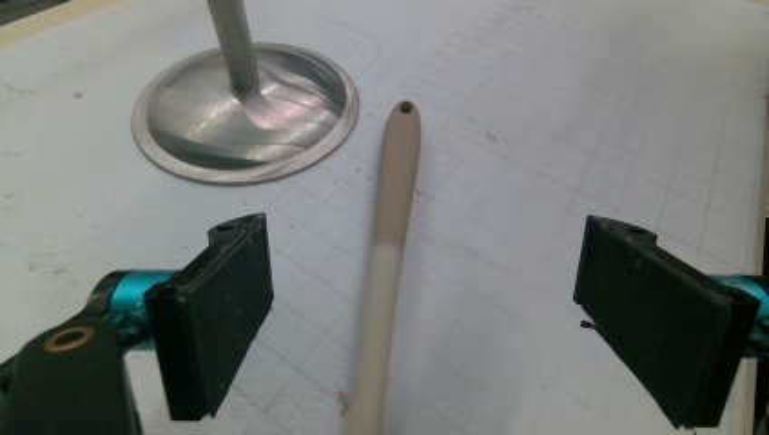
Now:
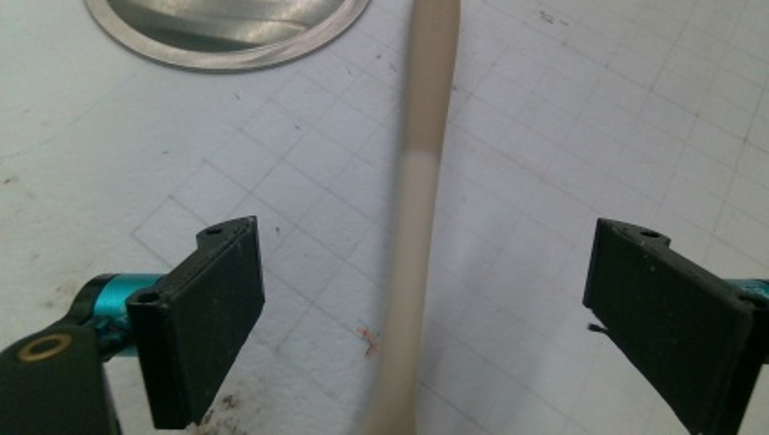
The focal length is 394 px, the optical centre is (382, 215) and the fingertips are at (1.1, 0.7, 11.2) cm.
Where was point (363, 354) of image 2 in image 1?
[338, 414]
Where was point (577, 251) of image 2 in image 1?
[522, 322]
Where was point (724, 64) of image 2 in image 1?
[635, 170]
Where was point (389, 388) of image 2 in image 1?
out of view
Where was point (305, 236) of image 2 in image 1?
[294, 314]
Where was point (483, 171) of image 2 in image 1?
[441, 258]
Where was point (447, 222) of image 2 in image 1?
[411, 300]
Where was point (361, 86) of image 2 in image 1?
[344, 193]
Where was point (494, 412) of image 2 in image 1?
out of view
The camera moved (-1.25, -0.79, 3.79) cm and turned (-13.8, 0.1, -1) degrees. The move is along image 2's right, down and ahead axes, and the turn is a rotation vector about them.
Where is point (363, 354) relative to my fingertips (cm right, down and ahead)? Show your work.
In image 1: (338, 414)
Lens distortion: small
With the camera's turn undone = (338, 414) rotated by (13.8, -0.1, 1) degrees = (339, 305)
Shift in y = 305 - 354 = -49 px
Pixels from centre = 305 - 215 = 90 px
Depth = (focal length * move down - pixels from centre * move ahead) / shift = (394 * (-0.79) - 90 * 3.79) / (-49) = (-311.26 - 341.1) / (-49) = -652.36 / (-49) = 13.3 cm
Right of the camera = (x - centre x) * depth / focal length = (363 - 382) * 13.3 / 394 = -0.6 cm
Down from the camera = (y - centre y) * depth / focal length = (354 - 215) * 13.3 / 394 = 4.7 cm
From the fingertips = (right, down, depth) - fingertips = (-0.6, 4.7, 13.3) - (1.1, 0.7, 11.2) = (-1.7, 4.0, 2.1) cm
If I closed now, would that point be between the fingertips? no
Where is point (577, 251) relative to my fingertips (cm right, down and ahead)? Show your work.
In image 1: (522, 322)
Lens distortion: small
With the camera's turn undone = (522, 322) rotated by (13.8, -0.1, 1) degrees = (515, 227)
Shift in x = 515 - 577 = -62 px
Pixels from centre = 515 - 382 = 133 px
Depth = (focal length * move right - pixels from centre * move ahead) / shift = (394 * (-1.25) - 133 * 3.79) / (-62) = (-492.5 - 504.07) / (-62) = -996.57 / (-62) = 16.1 cm
Right of the camera = (x - centre x) * depth / focal length = (577 - 382) * 16.1 / 394 = 8.0 cm
Down from the camera = (y - centre y) * depth / focal length = (251 - 215) * 16.1 / 394 = 1.5 cm
From the fingertips = (right, down, depth) - fingertips = (8.0, 1.5, 16.1) - (1.1, 0.7, 11.2) = (6.9, 0.8, 4.9) cm
If I closed now, would that point be between the fingertips? no
